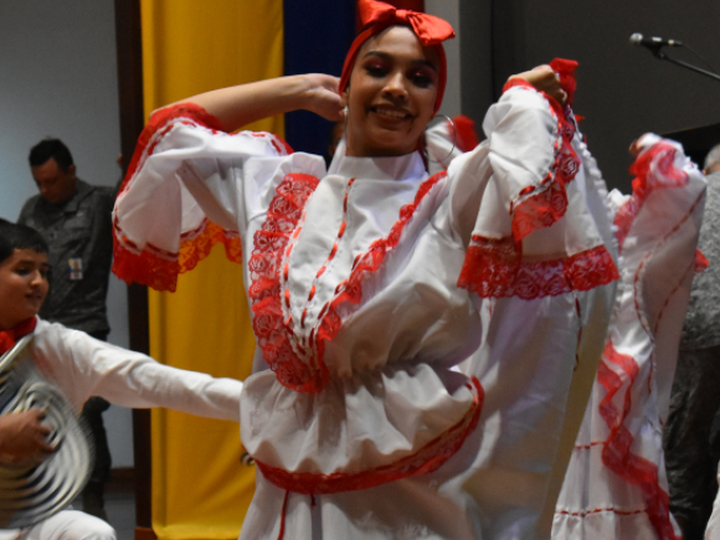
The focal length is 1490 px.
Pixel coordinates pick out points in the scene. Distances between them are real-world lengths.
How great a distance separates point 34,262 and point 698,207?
7.12ft

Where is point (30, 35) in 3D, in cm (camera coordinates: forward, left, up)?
(940, 208, 148)

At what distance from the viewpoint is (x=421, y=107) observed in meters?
2.43

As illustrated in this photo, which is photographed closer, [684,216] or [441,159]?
[441,159]

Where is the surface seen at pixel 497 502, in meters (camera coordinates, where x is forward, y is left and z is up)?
(2.27, -0.21, -0.35)

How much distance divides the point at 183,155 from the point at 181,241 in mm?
222

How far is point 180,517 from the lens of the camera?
704 cm

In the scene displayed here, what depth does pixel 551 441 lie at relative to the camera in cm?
228

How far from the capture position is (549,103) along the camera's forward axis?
2215 mm

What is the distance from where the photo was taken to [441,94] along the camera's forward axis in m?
2.49

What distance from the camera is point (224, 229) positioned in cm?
268

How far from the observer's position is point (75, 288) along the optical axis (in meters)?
7.37

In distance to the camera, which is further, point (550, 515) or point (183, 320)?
point (183, 320)

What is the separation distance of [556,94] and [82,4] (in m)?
7.48

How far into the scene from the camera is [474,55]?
7373mm

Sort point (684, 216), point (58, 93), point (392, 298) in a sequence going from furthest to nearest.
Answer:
point (58, 93) > point (684, 216) > point (392, 298)

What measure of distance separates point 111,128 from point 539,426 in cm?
738

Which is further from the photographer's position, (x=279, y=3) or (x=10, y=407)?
(x=279, y=3)

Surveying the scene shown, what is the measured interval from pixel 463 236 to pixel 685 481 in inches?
168

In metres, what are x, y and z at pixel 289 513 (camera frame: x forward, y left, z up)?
(2.28, 0.11, -0.38)

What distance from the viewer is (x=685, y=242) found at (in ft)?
16.0

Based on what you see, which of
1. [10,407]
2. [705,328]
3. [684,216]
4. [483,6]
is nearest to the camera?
[10,407]

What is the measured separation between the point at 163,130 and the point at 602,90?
7.05 m
